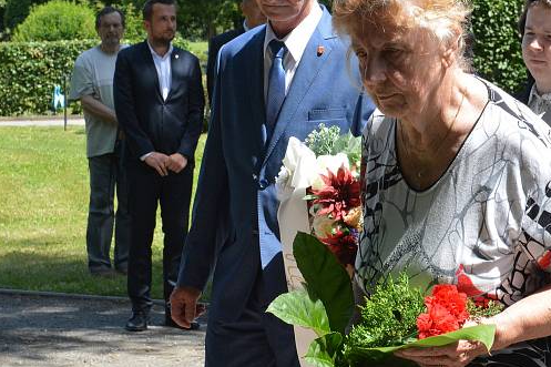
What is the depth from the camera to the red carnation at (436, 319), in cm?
259.0
